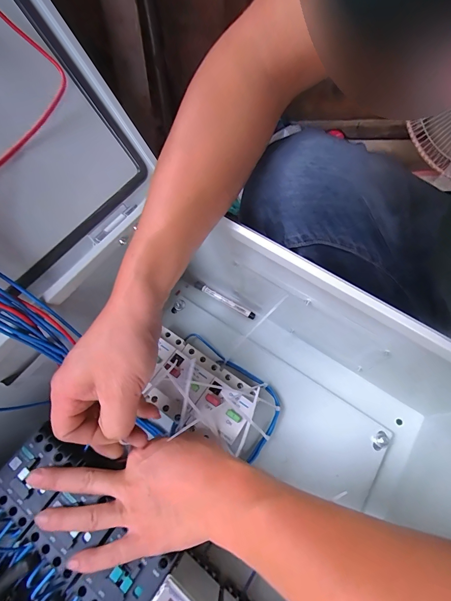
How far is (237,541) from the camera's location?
0.21 meters

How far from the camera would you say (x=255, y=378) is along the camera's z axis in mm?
400

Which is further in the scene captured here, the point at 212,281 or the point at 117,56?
the point at 117,56

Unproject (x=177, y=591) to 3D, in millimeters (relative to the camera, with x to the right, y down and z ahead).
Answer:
(-37, 226, 235)

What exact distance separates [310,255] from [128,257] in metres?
0.18

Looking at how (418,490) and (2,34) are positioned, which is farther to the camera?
(418,490)

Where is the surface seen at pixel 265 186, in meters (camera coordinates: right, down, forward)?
(0.039, -0.109, 0.290)

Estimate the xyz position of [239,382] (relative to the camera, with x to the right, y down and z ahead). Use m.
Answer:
(0.017, 0.097, 0.360)

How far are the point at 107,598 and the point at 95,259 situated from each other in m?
0.28

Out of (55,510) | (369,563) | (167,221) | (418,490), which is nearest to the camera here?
(369,563)

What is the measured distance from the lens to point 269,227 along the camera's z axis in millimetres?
318

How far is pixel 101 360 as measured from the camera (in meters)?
0.21

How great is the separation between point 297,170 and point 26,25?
0.949ft

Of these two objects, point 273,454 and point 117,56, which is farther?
point 117,56

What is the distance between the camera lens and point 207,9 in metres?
0.75

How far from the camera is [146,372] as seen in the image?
225mm

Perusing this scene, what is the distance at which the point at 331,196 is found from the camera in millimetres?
273

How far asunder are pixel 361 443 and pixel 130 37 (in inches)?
31.05

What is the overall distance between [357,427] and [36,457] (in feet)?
1.18

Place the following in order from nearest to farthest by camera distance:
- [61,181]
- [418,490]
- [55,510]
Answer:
[55,510], [61,181], [418,490]

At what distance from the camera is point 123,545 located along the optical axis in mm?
243

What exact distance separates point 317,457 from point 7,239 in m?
0.40

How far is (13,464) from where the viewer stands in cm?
28.3
